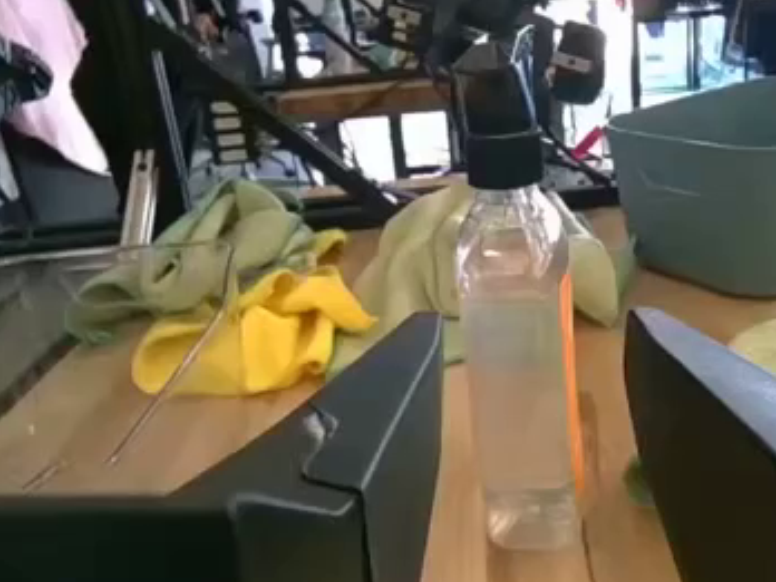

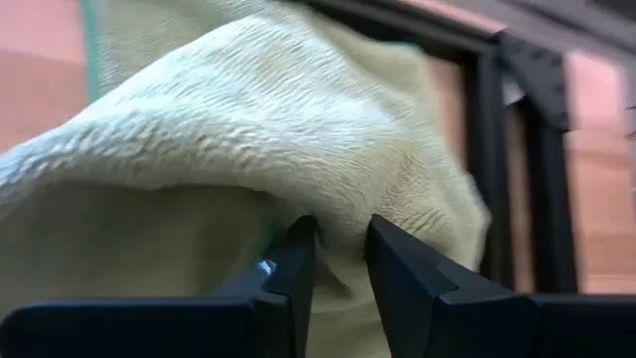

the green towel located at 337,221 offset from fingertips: 0.2 in left; 0.3 in up; 0.3 in back
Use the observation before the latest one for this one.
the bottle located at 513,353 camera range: 11.3 in
